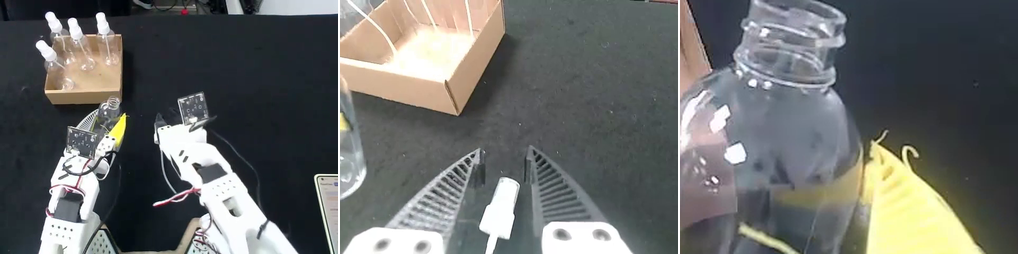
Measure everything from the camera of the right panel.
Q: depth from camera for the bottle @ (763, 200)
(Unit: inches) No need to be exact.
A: I'd estimate 4 inches.
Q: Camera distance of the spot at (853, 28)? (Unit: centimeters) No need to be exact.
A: Approximately 40 centimeters.
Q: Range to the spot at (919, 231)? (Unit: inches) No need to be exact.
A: Roughly 4 inches from the viewpoint.
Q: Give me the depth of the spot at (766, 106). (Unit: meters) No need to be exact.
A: I'd say 0.11 meters.
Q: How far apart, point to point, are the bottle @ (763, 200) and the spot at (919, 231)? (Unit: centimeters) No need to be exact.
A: The distance is about 3 centimeters.
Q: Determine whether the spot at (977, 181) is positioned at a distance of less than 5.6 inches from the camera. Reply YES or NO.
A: NO
